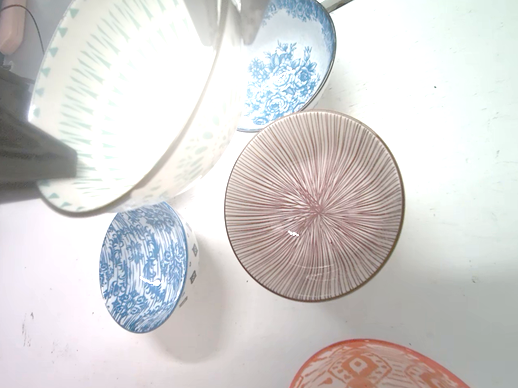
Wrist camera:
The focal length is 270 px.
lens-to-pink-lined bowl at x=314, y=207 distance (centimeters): 21.3
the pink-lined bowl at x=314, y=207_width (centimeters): 11.3
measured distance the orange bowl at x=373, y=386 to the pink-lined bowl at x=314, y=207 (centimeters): 12.2
